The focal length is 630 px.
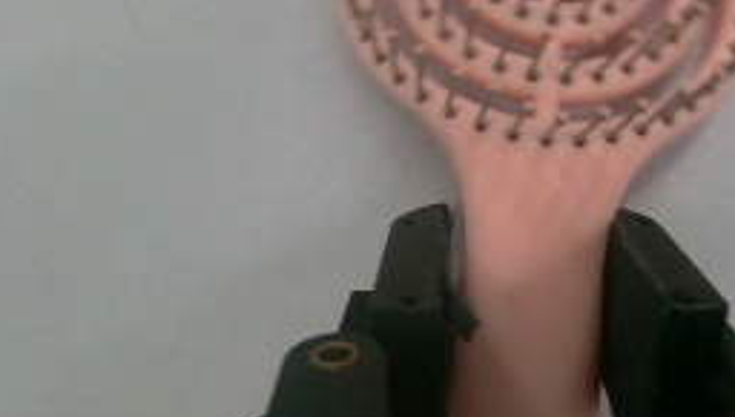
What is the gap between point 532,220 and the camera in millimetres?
86

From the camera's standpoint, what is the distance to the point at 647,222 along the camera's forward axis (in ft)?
0.28

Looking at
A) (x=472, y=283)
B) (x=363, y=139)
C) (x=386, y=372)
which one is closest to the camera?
(x=386, y=372)

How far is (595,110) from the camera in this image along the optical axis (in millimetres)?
88

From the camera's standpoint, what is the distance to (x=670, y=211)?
0.350 feet

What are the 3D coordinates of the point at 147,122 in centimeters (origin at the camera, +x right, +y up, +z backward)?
(-3.9, 1.5, -12.1)

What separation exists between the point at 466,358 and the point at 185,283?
0.06 meters

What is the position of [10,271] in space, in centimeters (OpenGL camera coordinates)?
(-6.4, -1.2, -12.2)

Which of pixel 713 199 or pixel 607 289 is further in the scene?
pixel 713 199

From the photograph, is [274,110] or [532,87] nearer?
[532,87]

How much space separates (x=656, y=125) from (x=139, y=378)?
0.321 ft

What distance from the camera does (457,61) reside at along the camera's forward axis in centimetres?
9.0

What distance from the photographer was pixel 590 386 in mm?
84

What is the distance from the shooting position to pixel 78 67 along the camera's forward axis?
12.4cm

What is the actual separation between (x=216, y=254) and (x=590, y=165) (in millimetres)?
68

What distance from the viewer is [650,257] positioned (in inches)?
2.99

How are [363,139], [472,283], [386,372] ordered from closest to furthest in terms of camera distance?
[386,372] → [472,283] → [363,139]

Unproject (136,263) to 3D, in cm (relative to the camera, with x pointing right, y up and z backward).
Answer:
(-4.1, -1.0, -11.9)

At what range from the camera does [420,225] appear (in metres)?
0.09

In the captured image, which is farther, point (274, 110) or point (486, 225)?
point (274, 110)

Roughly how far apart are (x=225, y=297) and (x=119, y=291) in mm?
19

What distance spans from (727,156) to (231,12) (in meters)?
0.10
